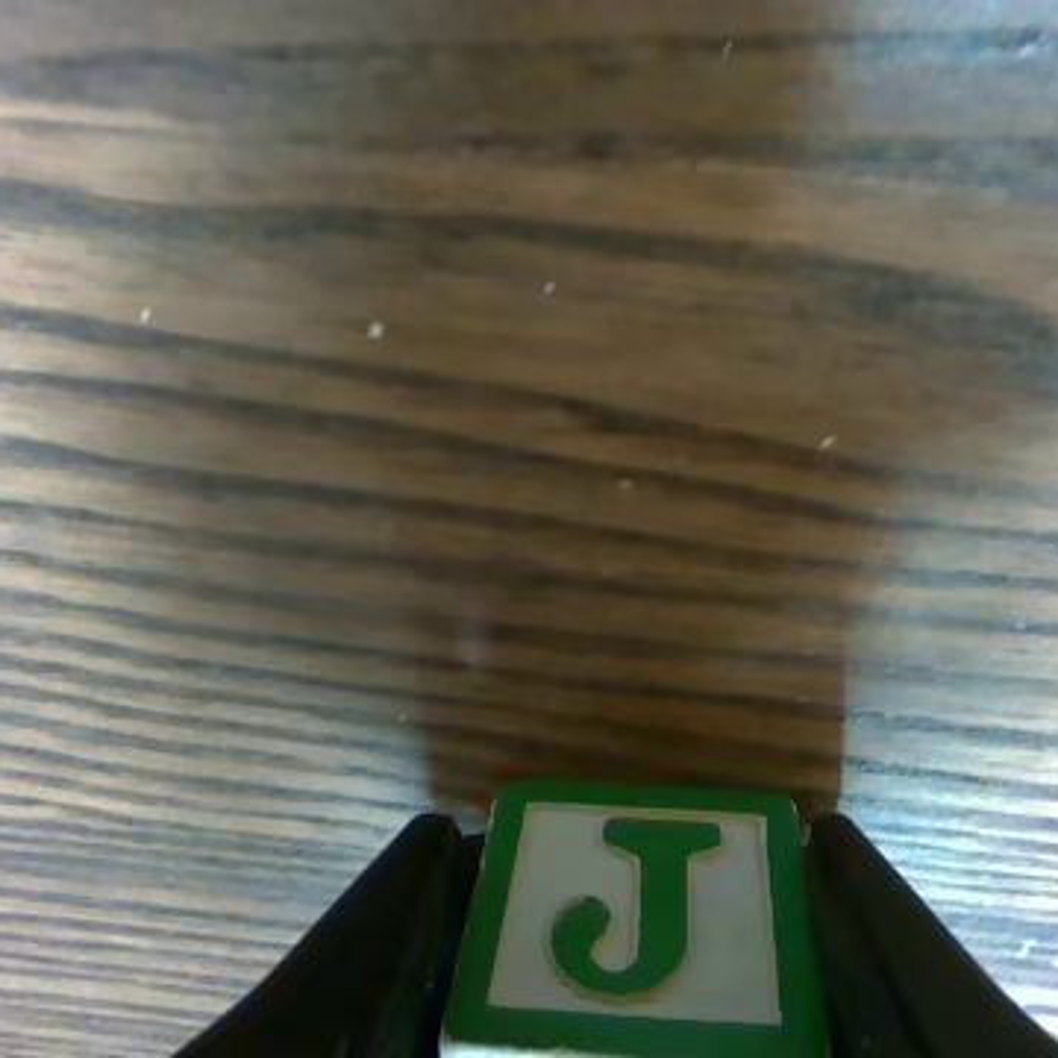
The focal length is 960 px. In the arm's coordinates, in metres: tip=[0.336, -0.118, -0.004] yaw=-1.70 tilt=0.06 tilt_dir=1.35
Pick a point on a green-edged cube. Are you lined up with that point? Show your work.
Green-edged cube: pixel (639, 956)
Going straight down, the gripper lands at: (600, 831)
Offset right in the image ≈ 0.005 m
Offset up in the image ≈ 0.006 m, ignoring height (the point only appears below the landing spot because of the viewpoint)
Image right, in the arm's axes = (cos(yaw), sin(yaw)) = (cos(-1.70), sin(-1.70)) = (-0.129, -0.992)
Image up, in the arm's axes = (-sin(yaw), cos(yaw)) = (0.992, -0.129)
Move = offset right × image right + offset up × image up = 0.005 × (-0.129, -0.992) + 0.006 × (0.992, -0.129) = (0.005, -0.006) m
Target = tip + move = (0.336, -0.118) + (0.005, -0.006) = (0.341, -0.124) m
Length of the move = √(0.005² + (-0.006)²) = 0.008 m
Lined up (within 0.02 m)? 0.008 < 0.02, so yes
